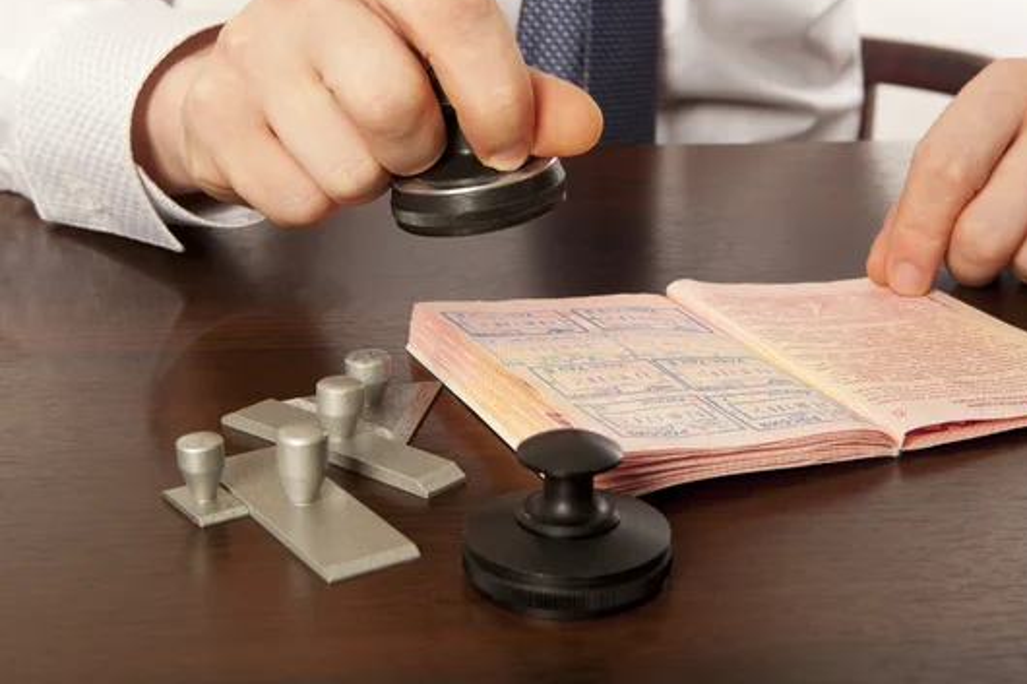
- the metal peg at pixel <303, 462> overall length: 21 millimeters
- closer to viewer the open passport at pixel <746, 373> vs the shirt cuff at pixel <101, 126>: the open passport
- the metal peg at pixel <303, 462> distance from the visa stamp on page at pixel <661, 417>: 105 millimeters
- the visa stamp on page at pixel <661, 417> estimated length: 45 millimeters
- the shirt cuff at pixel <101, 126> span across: 88 millimeters
